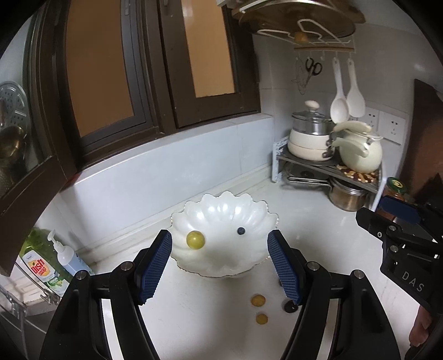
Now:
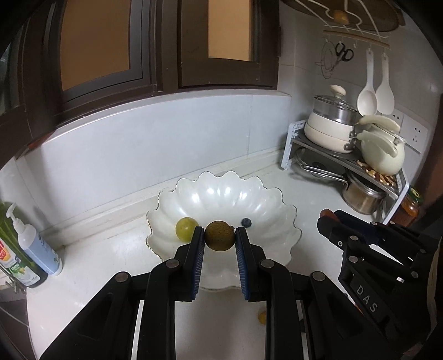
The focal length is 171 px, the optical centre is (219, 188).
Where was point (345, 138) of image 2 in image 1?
[323, 148]
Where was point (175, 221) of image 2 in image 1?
[186, 235]
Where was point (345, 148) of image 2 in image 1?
[324, 156]
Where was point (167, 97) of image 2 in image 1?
[168, 138]
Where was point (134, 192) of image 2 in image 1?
[152, 215]
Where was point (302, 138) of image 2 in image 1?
[286, 154]
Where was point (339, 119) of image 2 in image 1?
[315, 132]
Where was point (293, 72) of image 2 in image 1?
[272, 94]
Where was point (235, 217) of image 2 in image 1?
[233, 227]
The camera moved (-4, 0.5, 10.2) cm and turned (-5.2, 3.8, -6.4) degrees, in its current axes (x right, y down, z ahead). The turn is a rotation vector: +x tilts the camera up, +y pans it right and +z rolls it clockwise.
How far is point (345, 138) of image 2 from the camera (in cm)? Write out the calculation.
In image 1: (323, 148)
Lens distortion: too large to triangulate
Depth ≈ 35.9 cm
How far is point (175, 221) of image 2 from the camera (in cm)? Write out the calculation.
In image 1: (186, 235)
Lens distortion: small
Corrected for the turn = (186, 235) rotated by (5.2, -3.8, 6.4) degrees = (171, 215)
Parallax in y = 215 − 221 = -6 px, too small to triangulate
Depth ≈ 34.7 cm
